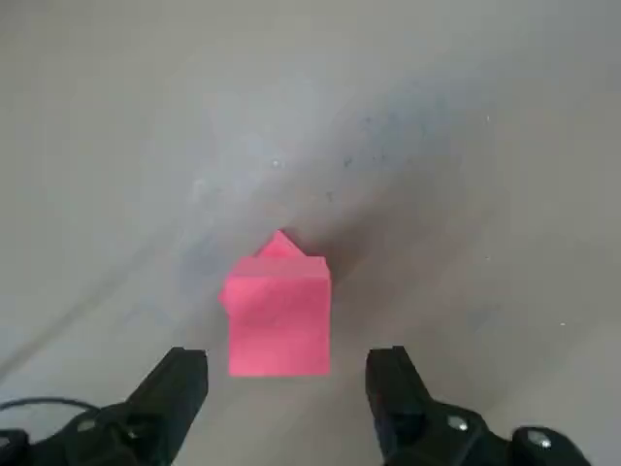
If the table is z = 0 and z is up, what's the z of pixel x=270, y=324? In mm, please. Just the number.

120

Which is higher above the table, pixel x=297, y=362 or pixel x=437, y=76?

pixel x=297, y=362

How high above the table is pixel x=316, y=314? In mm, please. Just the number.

121

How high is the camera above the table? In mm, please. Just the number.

327

